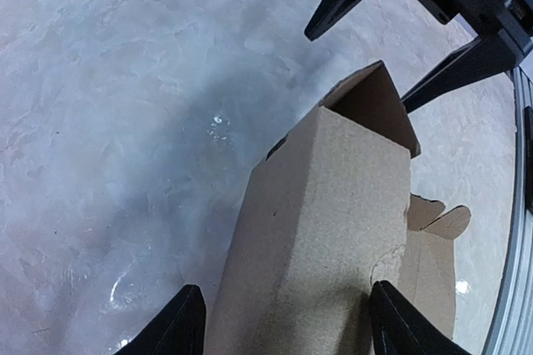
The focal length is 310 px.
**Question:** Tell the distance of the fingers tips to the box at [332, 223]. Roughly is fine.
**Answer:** 3 cm

